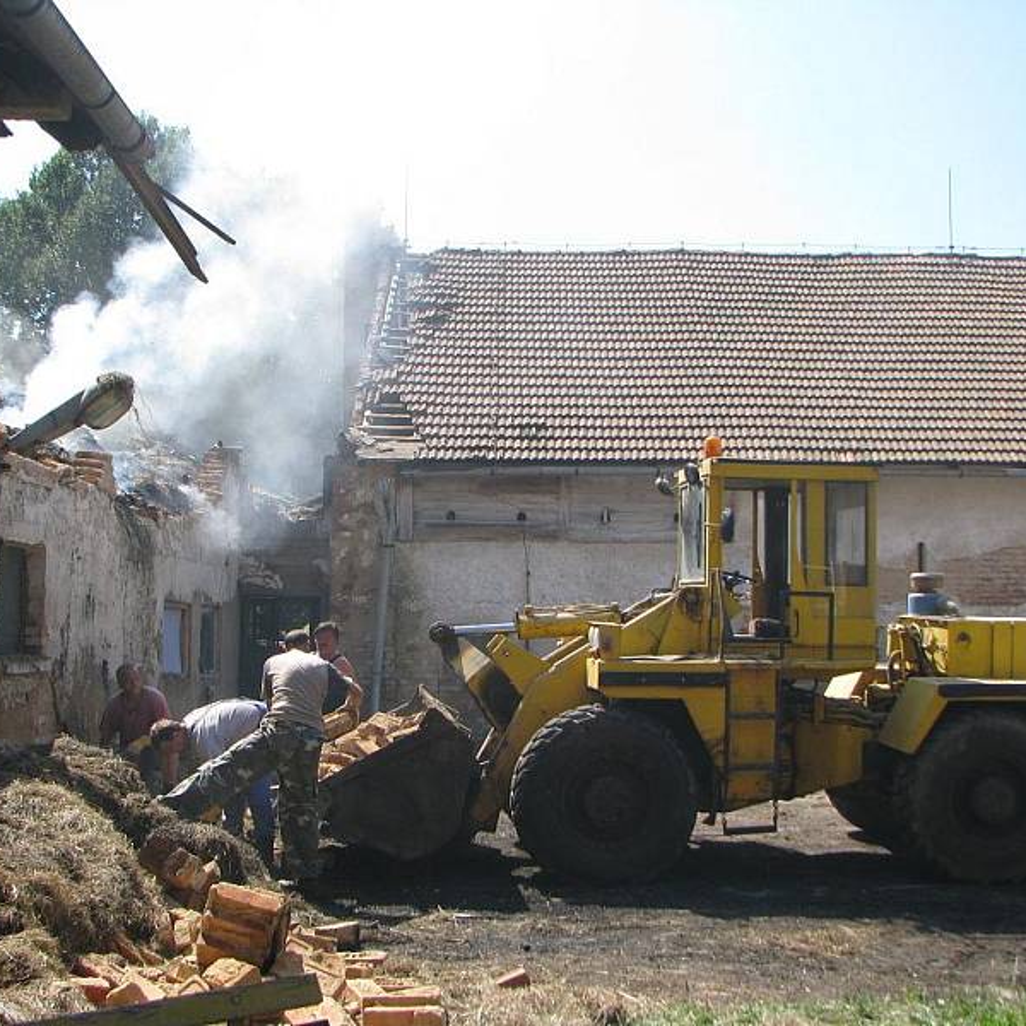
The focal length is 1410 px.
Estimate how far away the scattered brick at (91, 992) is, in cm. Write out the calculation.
Endpoints: (70, 983), (110, 984)
True size ≈ 15.5 cm
Size in the image = sqrt((110 - 70)^2 + (984 - 983)^2) = 40 px
Depth = focal length * true size / size in the image = 1410 * 15.5 / 40 = 546.4 cm
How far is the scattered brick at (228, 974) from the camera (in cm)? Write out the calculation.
Endpoints: (202, 978), (257, 967)
True size ≈ 23.4 cm
Size in the image = sqrt((257 - 202)^2 + (978 - 967)^2) = 56 px
Depth = focal length * true size / size in the image = 1410 * 23.4 / 56 = 589.2 cm
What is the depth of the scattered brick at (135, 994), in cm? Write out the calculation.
Endpoints: (104, 1003), (165, 993)
True size ≈ 24.0 cm
Size in the image = sqrt((165 - 104)^2 + (1003 - 993)^2) = 62 px
Depth = focal length * true size / size in the image = 1410 * 24.0 / 62 = 545.8 cm
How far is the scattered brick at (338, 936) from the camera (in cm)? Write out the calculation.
Endpoints: (313, 935), (361, 933)
True size ≈ 23.7 cm
Size in the image = sqrt((361 - 313)^2 + (935 - 933)^2) = 48 px
Depth = focal length * true size / size in the image = 1410 * 23.7 / 48 = 696.2 cm
